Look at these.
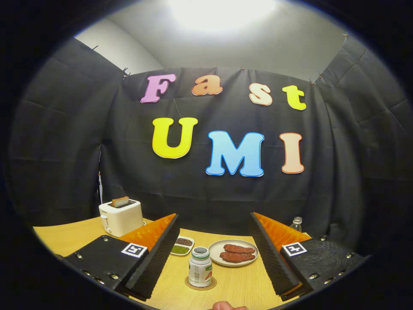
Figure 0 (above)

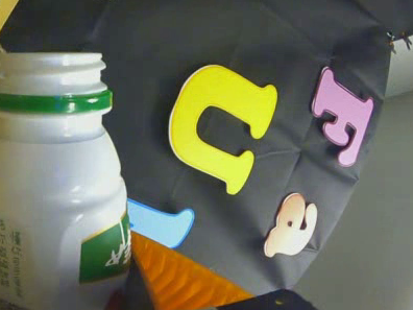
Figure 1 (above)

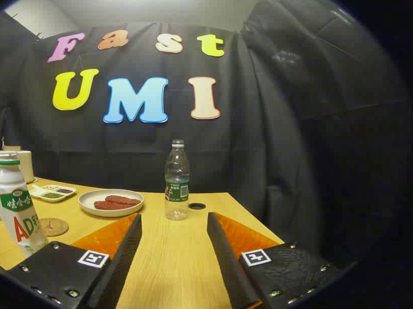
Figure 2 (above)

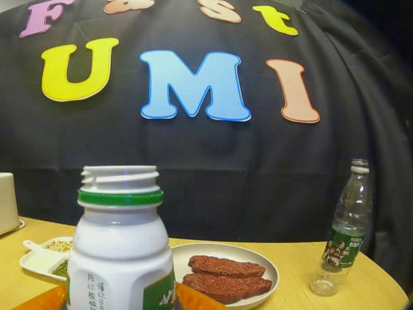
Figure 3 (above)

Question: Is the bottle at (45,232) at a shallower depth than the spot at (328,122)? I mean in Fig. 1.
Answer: yes

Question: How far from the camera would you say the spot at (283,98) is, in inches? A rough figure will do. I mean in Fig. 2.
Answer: 30 inches

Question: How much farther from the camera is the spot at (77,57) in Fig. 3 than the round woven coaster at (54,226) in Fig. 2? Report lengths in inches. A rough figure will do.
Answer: 18 inches

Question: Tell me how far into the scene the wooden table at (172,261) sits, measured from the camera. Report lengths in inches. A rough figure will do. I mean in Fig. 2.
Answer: 8 inches

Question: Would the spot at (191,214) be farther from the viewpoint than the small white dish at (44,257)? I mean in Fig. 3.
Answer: yes

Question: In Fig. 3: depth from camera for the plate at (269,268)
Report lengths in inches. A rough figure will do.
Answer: 12 inches

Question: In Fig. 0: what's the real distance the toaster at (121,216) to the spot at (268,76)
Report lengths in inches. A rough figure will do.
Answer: 54 inches

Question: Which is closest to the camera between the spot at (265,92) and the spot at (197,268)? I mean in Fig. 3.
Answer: the spot at (197,268)

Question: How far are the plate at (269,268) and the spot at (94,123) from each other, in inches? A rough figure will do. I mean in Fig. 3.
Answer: 26 inches

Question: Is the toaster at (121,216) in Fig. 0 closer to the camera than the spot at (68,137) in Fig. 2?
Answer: yes

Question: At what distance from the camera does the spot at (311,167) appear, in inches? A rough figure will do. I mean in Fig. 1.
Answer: 44 inches

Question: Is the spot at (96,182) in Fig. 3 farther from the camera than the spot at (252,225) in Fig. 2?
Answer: no

